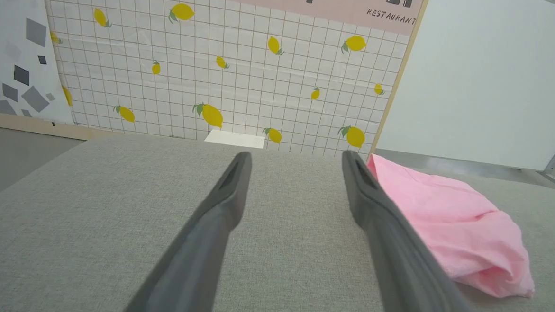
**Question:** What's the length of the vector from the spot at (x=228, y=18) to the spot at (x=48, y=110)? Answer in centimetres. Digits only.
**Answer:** 85.2

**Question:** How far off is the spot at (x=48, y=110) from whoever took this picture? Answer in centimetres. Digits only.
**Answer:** 94.1

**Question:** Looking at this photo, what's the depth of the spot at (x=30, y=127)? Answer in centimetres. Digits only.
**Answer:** 99.1

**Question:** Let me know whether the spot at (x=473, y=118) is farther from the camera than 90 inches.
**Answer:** No

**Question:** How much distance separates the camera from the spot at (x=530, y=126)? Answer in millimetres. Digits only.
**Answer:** 1067

